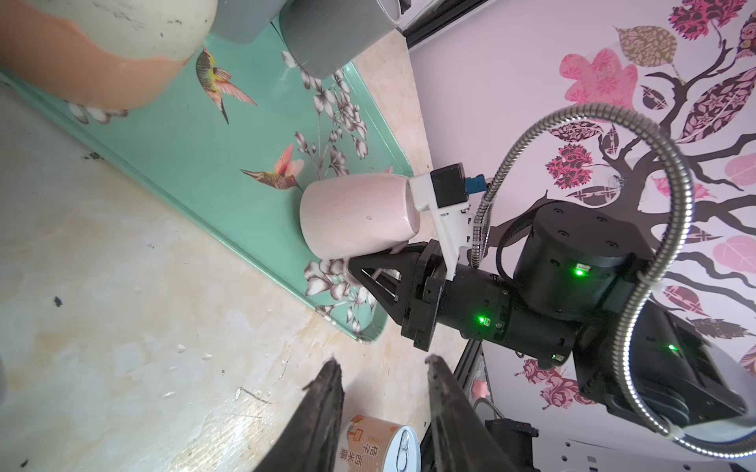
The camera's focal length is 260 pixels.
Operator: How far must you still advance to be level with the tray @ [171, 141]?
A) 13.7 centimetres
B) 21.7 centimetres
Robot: A
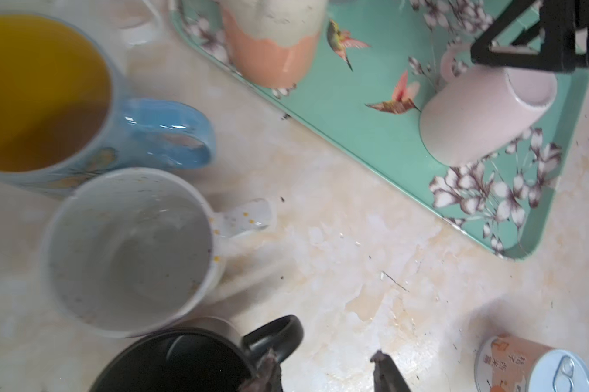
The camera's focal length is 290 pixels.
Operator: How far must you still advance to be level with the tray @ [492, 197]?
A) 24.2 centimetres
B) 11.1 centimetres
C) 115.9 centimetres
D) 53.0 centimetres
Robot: A
